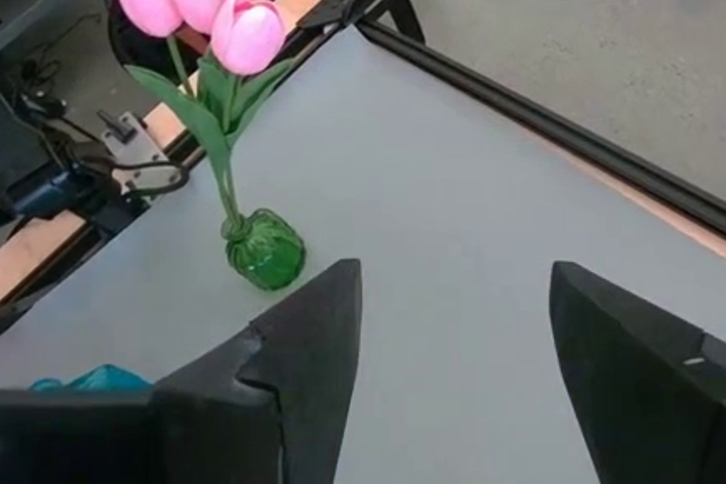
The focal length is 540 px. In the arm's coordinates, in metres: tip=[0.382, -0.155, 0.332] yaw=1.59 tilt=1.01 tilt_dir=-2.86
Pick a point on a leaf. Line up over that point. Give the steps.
Leaf: at (186, 107)
Going straight down, the gripper lands at: (611, 470)
Error right in the image ≈ -0.207 m
Error up in the image ≈ 0.194 m
Image right, in the arm's axes = (cos(yaw), sin(yaw)) = (cos(1.59), sin(1.59)) = (-0.019, 1.000)
Image up, in the arm's axes = (-sin(yaw), cos(yaw)) = (-1.000, -0.019)
Move = error right × image right + error up × image up = -0.207 × (-0.019, 1.000) + 0.194 × (-1.000, -0.019) = (-0.190, -0.211) m
Target = tip + move = (0.382, -0.155) + (-0.190, -0.211) = (0.192, -0.366) m
Distance to move = √((-0.190)² + (-0.211)²) = 0.284 m
Lined up before the move (within 0.02 m)? 0.284 ≥ 0.02, so no
